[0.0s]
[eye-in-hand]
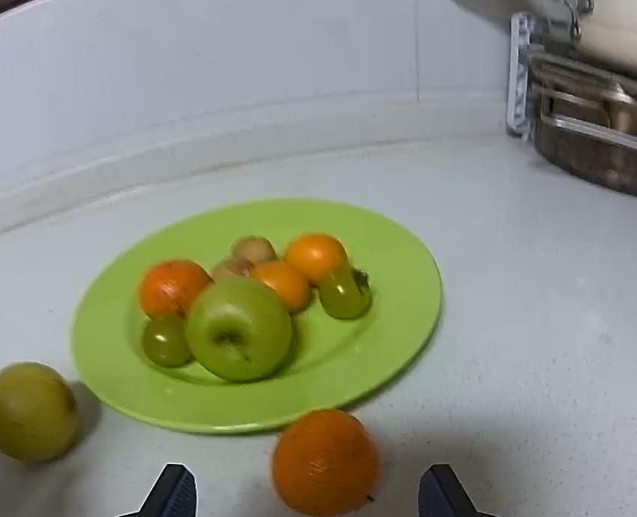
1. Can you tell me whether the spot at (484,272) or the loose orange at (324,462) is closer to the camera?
loose orange at (324,462)
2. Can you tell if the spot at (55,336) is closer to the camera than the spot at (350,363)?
no
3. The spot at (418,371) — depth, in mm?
222
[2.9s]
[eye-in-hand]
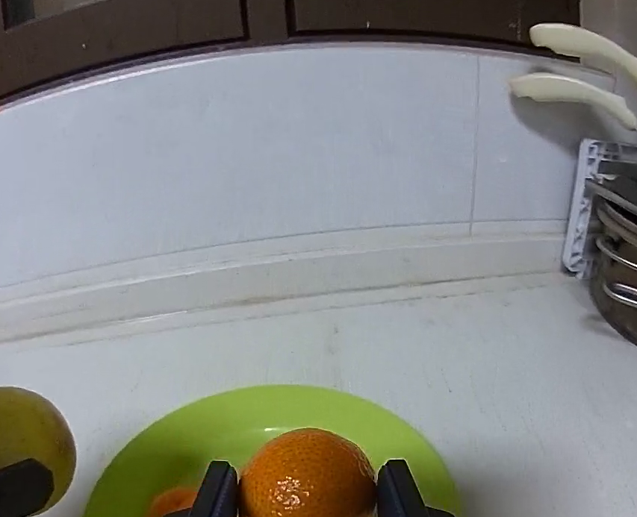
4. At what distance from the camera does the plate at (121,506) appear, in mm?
228
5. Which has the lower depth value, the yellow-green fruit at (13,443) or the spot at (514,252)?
yellow-green fruit at (13,443)
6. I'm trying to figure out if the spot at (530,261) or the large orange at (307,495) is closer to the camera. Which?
large orange at (307,495)
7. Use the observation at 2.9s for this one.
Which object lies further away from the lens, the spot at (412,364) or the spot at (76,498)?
spot at (412,364)
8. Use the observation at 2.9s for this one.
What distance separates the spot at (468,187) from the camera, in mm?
467
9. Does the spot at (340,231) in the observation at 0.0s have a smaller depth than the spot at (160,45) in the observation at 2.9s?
yes
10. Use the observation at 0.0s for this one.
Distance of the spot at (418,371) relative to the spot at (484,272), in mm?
106
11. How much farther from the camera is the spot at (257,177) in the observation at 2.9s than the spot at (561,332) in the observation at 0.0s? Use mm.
195
